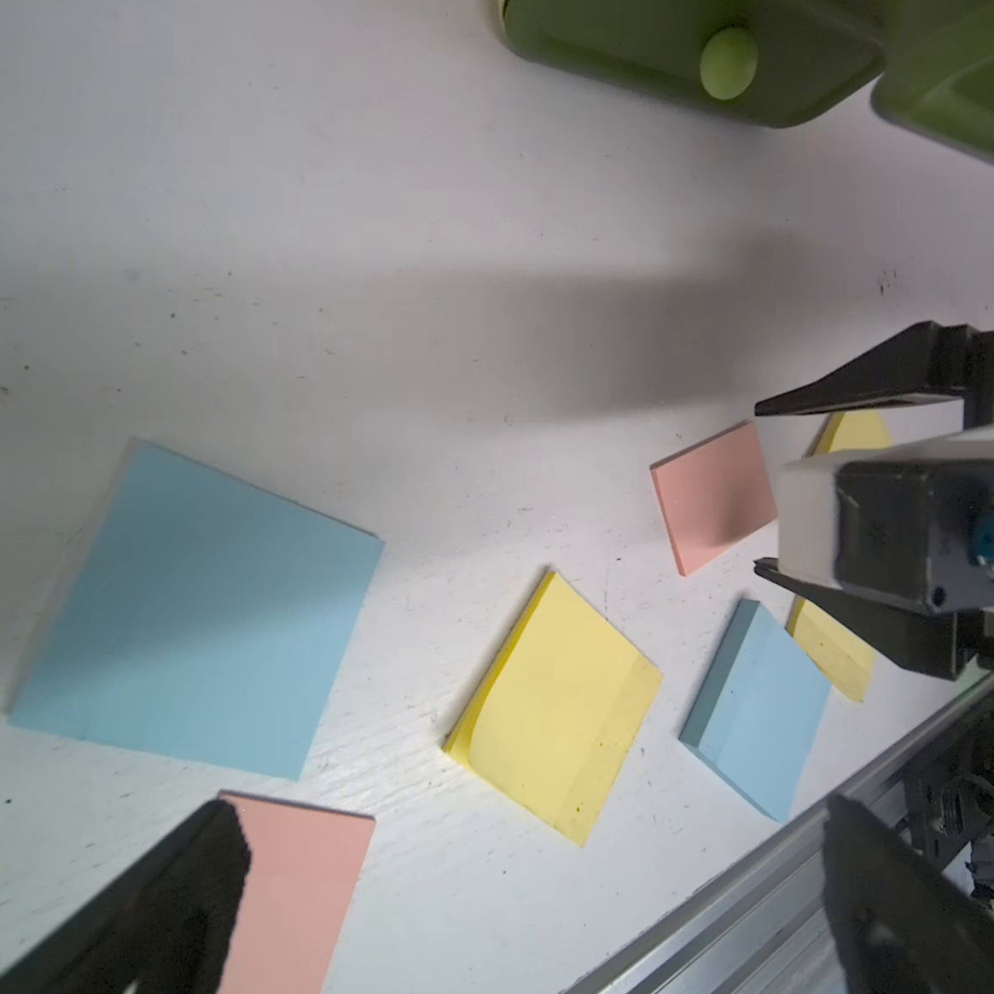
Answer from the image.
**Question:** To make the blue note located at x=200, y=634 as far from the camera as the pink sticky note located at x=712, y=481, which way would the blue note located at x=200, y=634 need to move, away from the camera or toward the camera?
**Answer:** away from the camera

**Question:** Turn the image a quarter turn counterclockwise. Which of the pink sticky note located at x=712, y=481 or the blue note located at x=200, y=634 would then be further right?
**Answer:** the blue note

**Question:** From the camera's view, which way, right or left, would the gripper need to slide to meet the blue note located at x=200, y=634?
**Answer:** left

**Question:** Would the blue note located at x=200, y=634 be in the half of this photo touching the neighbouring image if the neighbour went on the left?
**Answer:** yes

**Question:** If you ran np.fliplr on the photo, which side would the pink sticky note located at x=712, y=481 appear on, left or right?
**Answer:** left

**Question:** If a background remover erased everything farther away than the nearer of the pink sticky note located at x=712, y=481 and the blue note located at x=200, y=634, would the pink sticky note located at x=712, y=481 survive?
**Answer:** no

